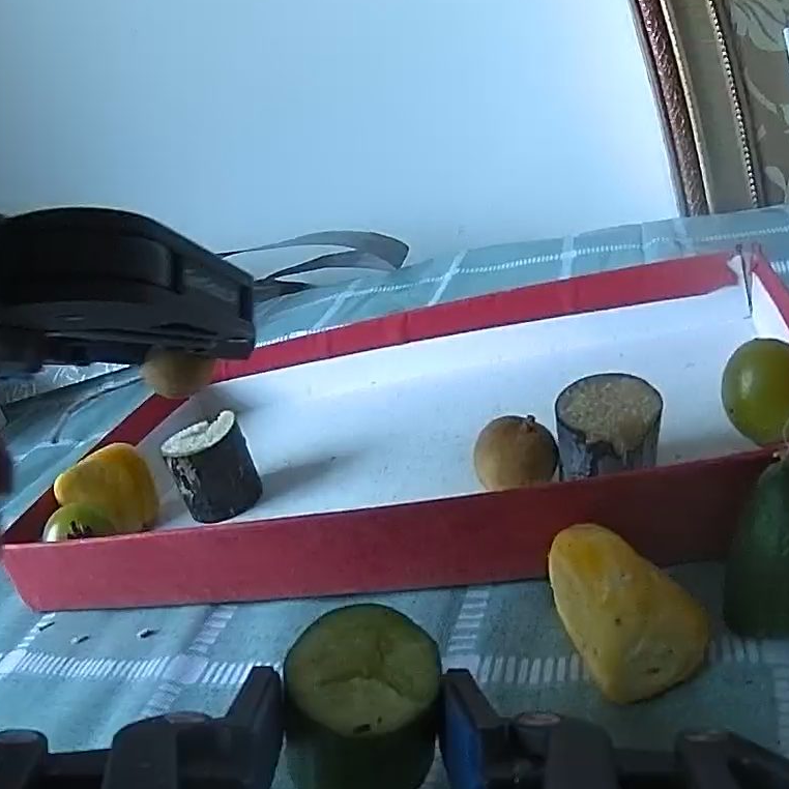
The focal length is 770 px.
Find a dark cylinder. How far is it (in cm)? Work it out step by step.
Location: (212, 469)
Edge pixels: (175, 486), (250, 455)
Size in pixels = √((250 − 175)² + (486 − 455)²) = 81 px
Real size ≈ 3.4 cm
Distance from the camera = focal length × real size / size in pixels = 770 × 3.4 / 81 = 32.3 cm
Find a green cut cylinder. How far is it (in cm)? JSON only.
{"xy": [360, 718], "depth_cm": 12.4}
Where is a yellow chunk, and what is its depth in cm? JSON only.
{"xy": [624, 614], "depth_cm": 16.4}
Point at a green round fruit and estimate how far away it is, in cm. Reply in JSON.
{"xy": [768, 390], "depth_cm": 22.6}
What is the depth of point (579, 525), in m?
0.19
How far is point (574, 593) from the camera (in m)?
0.18
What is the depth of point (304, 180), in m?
0.79
